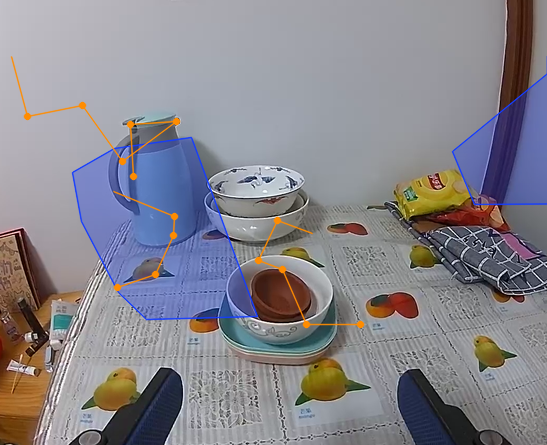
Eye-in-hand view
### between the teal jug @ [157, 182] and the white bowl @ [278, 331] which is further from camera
teal jug

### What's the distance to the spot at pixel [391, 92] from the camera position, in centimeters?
67.2

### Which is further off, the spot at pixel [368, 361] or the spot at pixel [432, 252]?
spot at pixel [432, 252]

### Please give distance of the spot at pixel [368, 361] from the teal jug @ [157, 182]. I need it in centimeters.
44.0

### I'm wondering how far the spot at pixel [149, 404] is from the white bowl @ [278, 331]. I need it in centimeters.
24.9

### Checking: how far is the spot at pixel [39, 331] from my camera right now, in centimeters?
56.9

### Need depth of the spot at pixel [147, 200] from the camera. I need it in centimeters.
54.7

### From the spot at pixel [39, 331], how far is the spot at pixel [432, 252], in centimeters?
86.9

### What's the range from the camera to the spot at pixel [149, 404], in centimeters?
8.2

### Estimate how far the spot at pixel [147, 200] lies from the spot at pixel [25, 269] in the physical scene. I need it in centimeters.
44.0

